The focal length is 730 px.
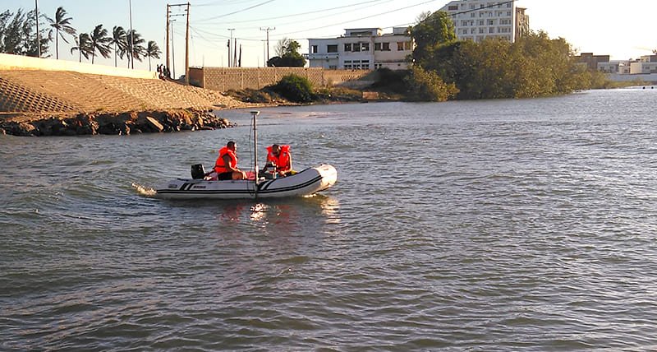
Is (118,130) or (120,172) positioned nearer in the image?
(120,172)

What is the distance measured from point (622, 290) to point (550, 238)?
125 inches

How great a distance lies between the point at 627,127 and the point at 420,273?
111 feet

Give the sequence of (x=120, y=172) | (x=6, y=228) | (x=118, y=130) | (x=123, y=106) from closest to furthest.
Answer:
(x=6, y=228), (x=120, y=172), (x=118, y=130), (x=123, y=106)

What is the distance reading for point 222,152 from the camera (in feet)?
57.3

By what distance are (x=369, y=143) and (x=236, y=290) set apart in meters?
23.7

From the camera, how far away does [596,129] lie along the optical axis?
129ft

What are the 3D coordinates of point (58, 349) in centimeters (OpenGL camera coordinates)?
(-297, -191, -802)

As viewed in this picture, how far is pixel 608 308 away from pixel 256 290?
4.63 metres

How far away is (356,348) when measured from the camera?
796 centimetres

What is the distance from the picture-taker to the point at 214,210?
646 inches

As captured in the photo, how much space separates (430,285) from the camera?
10.2 meters

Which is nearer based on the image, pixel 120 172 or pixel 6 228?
pixel 6 228

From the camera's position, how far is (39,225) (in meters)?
14.7

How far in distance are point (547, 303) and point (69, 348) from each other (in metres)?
5.89

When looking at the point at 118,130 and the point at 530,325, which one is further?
the point at 118,130

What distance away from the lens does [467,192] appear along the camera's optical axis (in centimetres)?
1866

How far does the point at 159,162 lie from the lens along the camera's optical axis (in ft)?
86.1

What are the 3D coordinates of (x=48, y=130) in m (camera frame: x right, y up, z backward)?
(-14.03, 2.29, -36.56)

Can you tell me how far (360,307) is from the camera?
30.6 feet

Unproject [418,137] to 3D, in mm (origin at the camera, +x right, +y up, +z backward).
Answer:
(4465, 1896, -36188)

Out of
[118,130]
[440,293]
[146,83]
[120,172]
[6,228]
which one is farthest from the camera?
[146,83]

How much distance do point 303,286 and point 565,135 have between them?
28.7 metres
